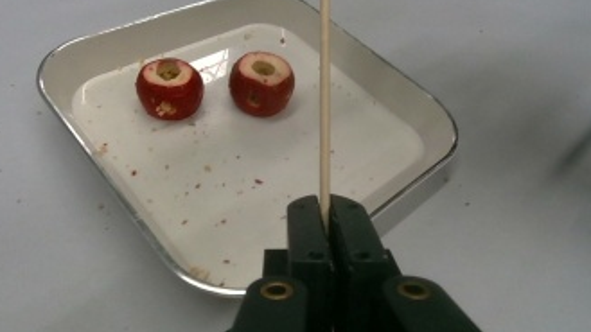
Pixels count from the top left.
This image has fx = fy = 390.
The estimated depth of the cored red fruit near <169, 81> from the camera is 7 inches.
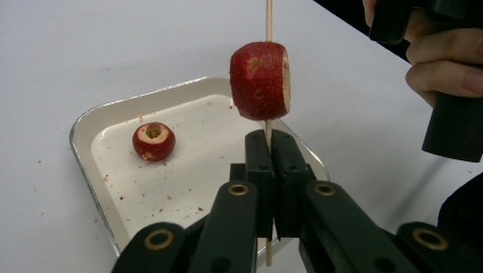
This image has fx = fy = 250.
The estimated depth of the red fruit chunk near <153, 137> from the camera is 7 inches.
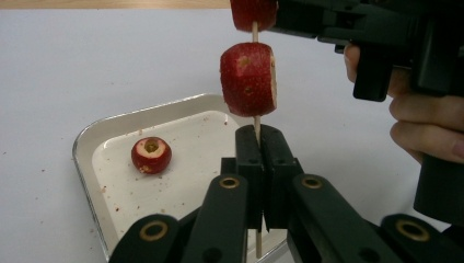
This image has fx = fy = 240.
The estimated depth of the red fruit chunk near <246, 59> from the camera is 3 inches.
